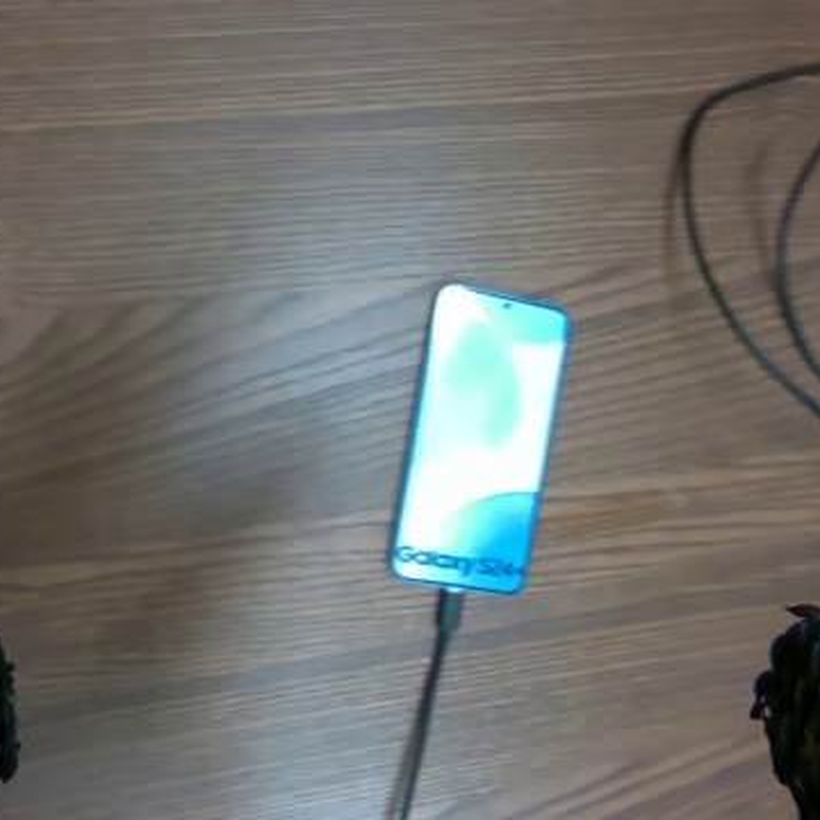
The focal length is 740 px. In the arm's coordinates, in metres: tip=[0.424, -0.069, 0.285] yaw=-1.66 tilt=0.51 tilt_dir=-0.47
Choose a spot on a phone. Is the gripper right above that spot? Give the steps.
Phone: at (495, 331)
Going straight down, the gripper lands at: (252, 482)
Offset right in the image ≈ 0.127 m
Offset up in the image ≈ 0.081 m
Image right, in the arm's axes = (cos(yaw), sin(yaw)) = (cos(-1.66), sin(-1.66)) = (-0.089, -0.996)
Image up, in the arm's axes = (-sin(yaw), cos(yaw)) = (0.996, -0.089)
Move = offset right × image right + offset up × image up = 0.127 × (-0.089, -0.996) + 0.081 × (0.996, -0.089) = (0.069, -0.134) m
Goal = tip + move = (0.424, -0.069) + (0.069, -0.134) = (0.493, -0.203) m
Length of the move = √(0.069² + (-0.134)²) = 0.151 m
Lined up (within 0.02 m)? 0.151 ≥ 0.02, so no
